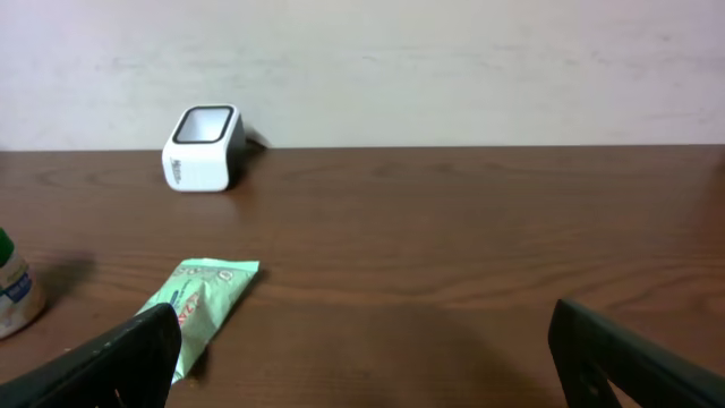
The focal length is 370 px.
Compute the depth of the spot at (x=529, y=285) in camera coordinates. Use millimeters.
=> It's about 326 mm away.
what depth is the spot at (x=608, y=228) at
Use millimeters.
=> Depth: 393 mm.
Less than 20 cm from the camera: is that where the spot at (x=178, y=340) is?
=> yes
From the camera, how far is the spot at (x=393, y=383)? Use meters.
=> Somewhere near 0.252 m.
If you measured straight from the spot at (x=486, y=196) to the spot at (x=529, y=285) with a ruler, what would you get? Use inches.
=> That's roughly 6.0 in.
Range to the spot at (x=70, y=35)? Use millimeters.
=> About 539 mm.
